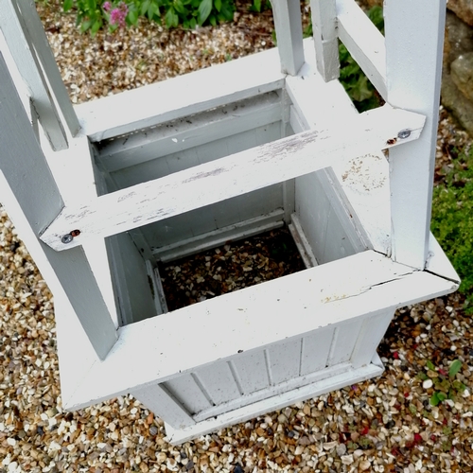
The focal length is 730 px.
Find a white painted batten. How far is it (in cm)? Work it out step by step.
Location: (250, 322)
Opposite edges: (62, 387), (454, 282)
Size in pixels = sqrt((454 - 62)^2 + (387 - 282)^2) = 406 px
Physical size: about 47.4 cm
Distance = focal length * physical size / size in pixels = 730 * 47.4 / 406 = 85.2 cm
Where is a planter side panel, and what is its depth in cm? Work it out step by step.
Location: (278, 367)
Opposite edges: (165, 418), (390, 320)
Size in pixels = sqrt((390 - 165)^2 + (418 - 320)^2) = 245 px
Physical size: about 34.4 cm
Distance = focal length * physical size / size in pixels = 730 * 34.4 / 245 = 102.5 cm
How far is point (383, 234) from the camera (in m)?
0.870
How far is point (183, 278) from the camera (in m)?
1.301
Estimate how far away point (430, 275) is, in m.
0.844
